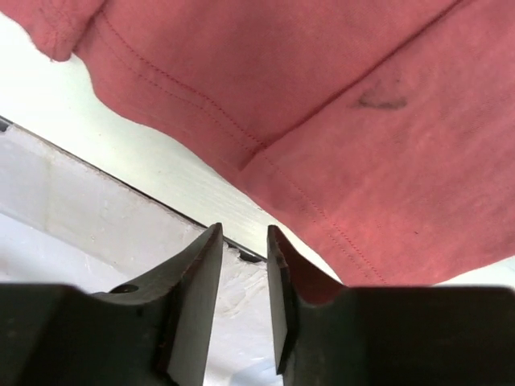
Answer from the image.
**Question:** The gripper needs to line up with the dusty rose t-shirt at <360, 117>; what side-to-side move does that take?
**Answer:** right: 4.7 centimetres

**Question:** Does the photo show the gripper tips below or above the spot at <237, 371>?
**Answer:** above

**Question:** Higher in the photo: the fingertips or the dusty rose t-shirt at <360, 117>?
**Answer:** the dusty rose t-shirt at <360, 117>

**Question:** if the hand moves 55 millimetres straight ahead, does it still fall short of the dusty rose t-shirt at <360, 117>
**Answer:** no

